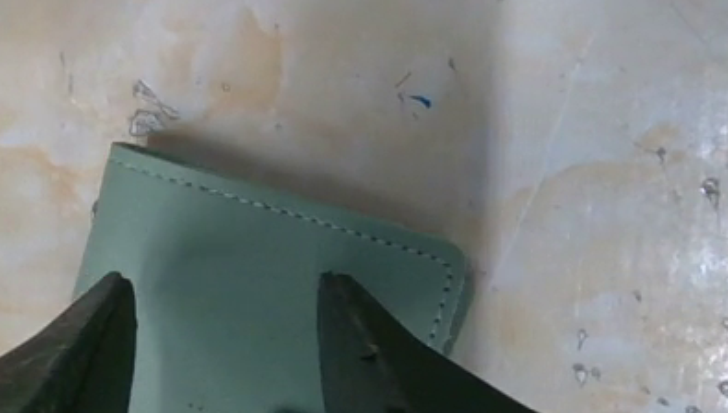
How far is the spot at 725,170 from me, looking through this camera? 15 centimeters
How far from the camera would you say the spot at 426,133 is? 16 centimeters
Depth to the spot at 144,412, please. 16 centimeters
From this vantage point, how far off is the spot at 133,47? 16 centimeters
depth of the spot at 362,34 16 centimeters
